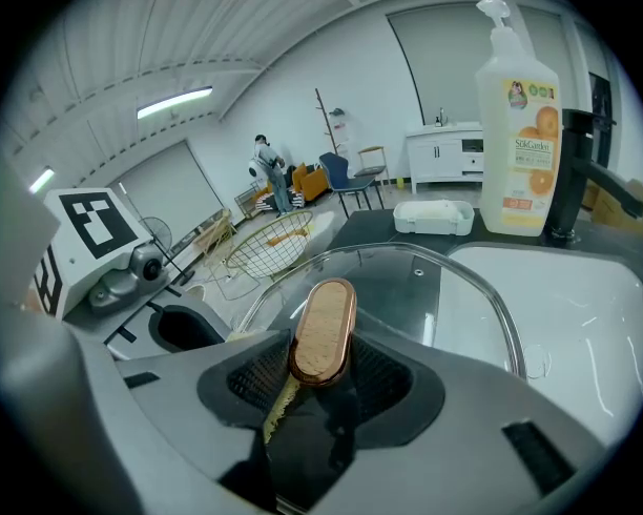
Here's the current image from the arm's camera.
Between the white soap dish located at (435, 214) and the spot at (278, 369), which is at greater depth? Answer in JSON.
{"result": "white soap dish located at (435, 214)"}

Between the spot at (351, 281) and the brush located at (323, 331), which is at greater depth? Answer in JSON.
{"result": "spot at (351, 281)"}

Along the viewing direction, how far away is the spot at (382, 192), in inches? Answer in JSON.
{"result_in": 86}

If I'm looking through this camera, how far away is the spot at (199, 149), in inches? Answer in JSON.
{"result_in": 111}

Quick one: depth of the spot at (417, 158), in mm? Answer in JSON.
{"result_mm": 1567}

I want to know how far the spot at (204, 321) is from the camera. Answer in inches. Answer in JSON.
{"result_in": 5}

